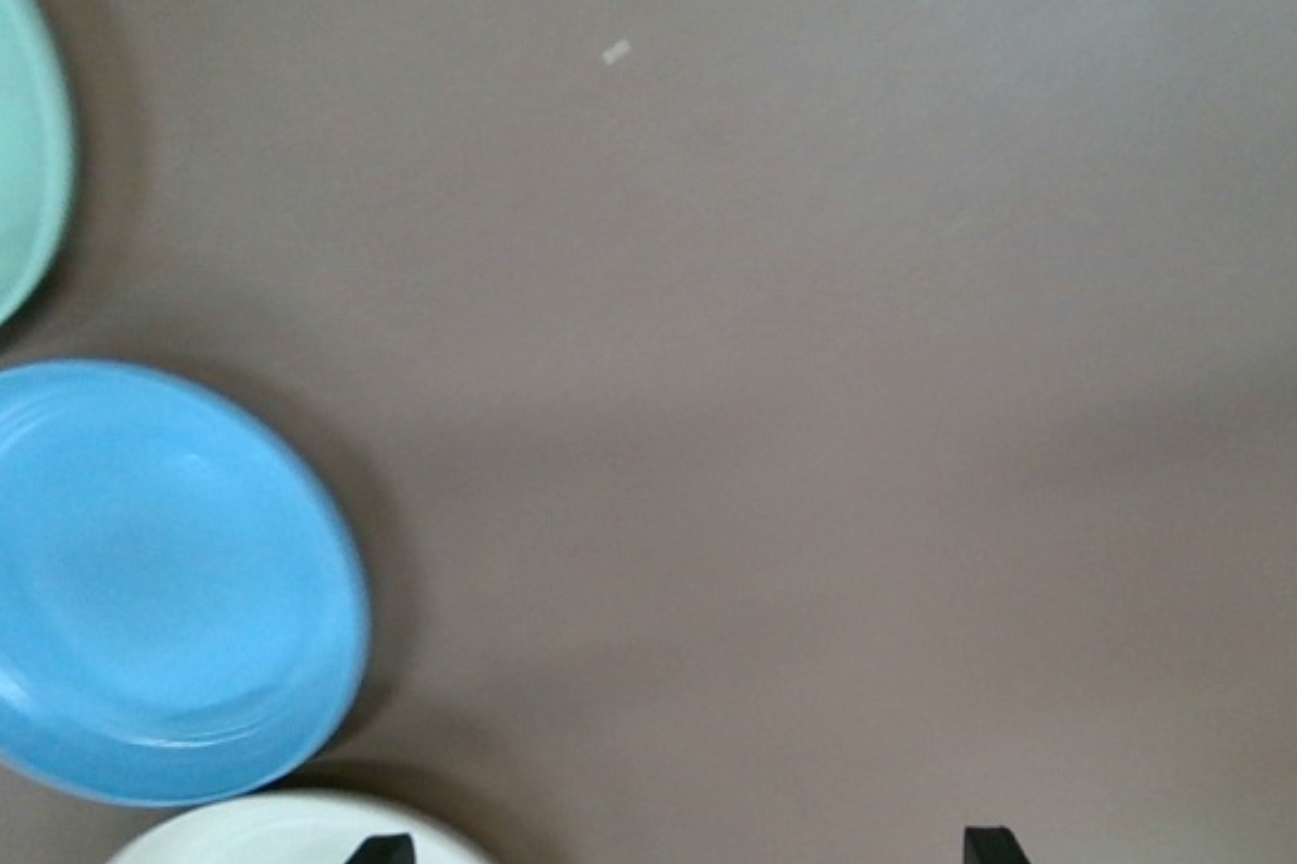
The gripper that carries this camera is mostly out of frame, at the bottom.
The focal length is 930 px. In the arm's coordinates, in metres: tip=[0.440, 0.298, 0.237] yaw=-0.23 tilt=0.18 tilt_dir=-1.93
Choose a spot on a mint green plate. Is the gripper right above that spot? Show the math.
Mint green plate: pixel (25, 111)
Spot straight below the gripper: (733, 488)
Gap right in the picture ≈ -0.257 m
Gap up in the picture ≈ 0.151 m
Picture right, in the arm's axes = (cos(yaw), sin(yaw)) = (cos(-0.23), sin(-0.23)) = (0.974, -0.228)
Picture up, in the arm's axes = (-sin(yaw), cos(yaw)) = (0.228, 0.974)
Move = gap right × picture right + gap up × picture up = -0.257 × (0.974, -0.228) + 0.151 × (0.228, 0.974) = (-0.216, 0.206) m
Goal = tip + move = (0.440, 0.298) + (-0.216, 0.206) = (0.224, 0.504) m
Distance to move = √((-0.216)² + 0.206²) = 0.298 m
Lined up (within 0.02 m)? 0.298 ≥ 0.02, so no
